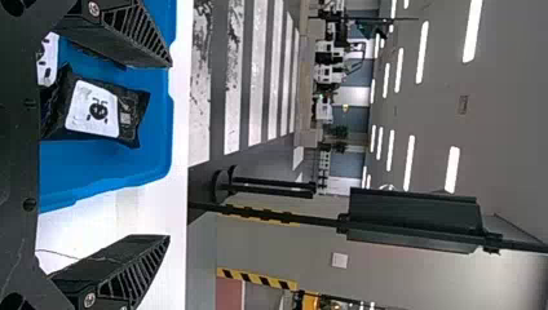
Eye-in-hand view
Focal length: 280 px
> camera to the spot at (191, 264) distance pls
In feet, please.
Depth: 7.4 ft.
> camera to the spot at (458, 286) distance pls
In feet, please.
Depth: 7.3 ft.
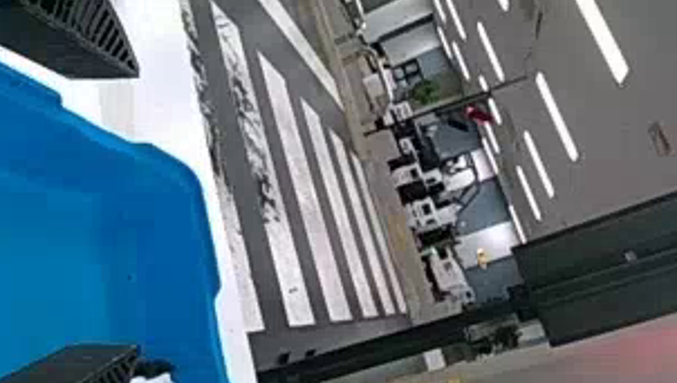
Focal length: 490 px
> camera to the spot at (373, 157) distance pls
In feet, please.
Depth: 24.5 ft.
> camera to the spot at (590, 312) distance pls
In feet, please.
Depth: 5.1 ft.
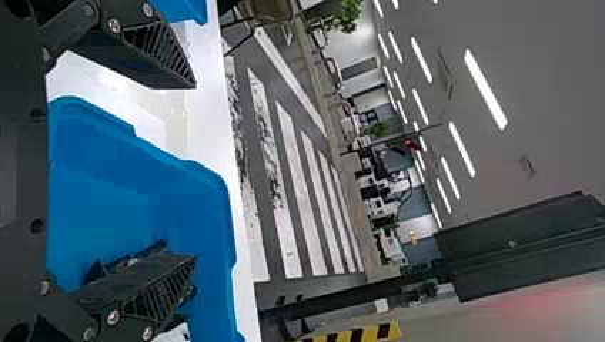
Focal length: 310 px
> camera to the spot at (480, 225) distance pls
In feet, please.
Depth: 5.0 ft.
> camera to the spot at (234, 227) distance pls
In feet, please.
Depth: 1.9 ft.
